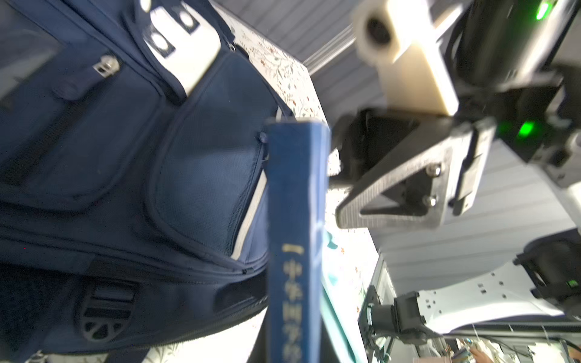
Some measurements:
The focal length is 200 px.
The real-world distance between point (x=87, y=98) and point (x=65, y=242) is approximately 9.2 cm.
Going straight from point (x=144, y=254) to point (x=155, y=97) covers 12.4 cm.
The range from the camera to point (x=153, y=275) is 15.9 cm.
A straight line from point (x=153, y=275) to point (x=426, y=204) would be 20.5 cm long.
Of point (x=426, y=204) and point (x=155, y=97), the one sitting further away is point (x=155, y=97).
